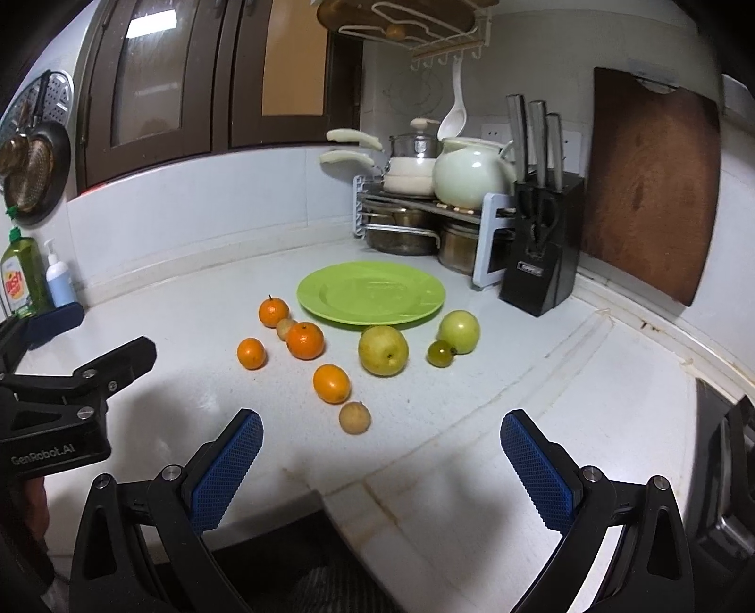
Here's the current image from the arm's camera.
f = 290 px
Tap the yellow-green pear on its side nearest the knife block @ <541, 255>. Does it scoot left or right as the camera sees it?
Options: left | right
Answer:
left
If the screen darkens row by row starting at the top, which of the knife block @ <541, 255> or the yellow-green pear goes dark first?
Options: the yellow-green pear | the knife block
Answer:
the knife block
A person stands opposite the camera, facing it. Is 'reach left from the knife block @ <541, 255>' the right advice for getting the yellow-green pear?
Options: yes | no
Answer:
no
